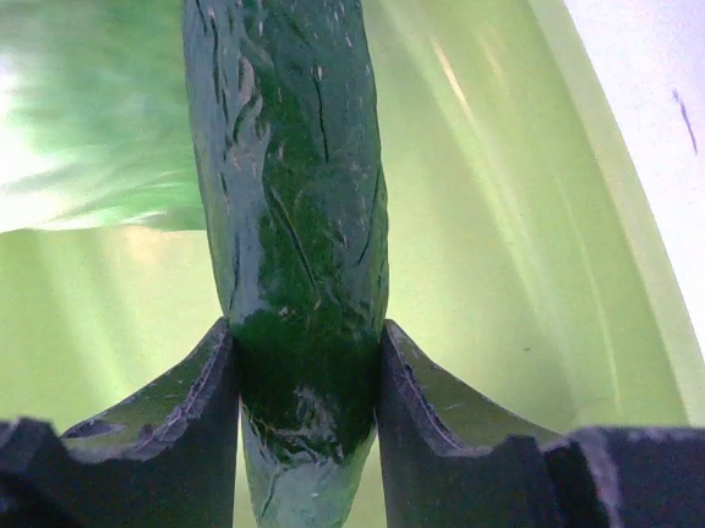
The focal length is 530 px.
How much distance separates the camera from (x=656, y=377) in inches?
8.98

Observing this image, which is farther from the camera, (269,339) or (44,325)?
(44,325)

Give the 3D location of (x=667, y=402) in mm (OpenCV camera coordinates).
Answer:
(132, 58, 228)

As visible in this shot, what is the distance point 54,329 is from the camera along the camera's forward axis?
10.56 inches

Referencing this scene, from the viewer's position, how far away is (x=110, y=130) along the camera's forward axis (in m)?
0.18

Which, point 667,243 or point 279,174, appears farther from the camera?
point 667,243

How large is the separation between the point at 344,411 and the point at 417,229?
162 mm

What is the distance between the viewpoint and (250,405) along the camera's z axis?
0.279 ft

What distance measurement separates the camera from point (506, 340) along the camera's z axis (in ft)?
0.77

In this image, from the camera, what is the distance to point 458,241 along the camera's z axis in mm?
235

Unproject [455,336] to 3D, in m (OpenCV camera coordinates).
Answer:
(0.046, 0.033, 0.239)

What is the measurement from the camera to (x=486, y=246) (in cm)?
23.2

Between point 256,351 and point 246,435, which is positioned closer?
point 246,435

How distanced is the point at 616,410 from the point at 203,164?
20.4cm

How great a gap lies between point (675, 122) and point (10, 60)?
0.25m

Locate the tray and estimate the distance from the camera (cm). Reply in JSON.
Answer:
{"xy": [574, 220], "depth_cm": 22.6}

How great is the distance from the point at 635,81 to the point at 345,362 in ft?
0.61

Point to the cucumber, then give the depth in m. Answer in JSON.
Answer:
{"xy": [293, 159], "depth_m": 0.099}

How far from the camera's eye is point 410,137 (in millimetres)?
235
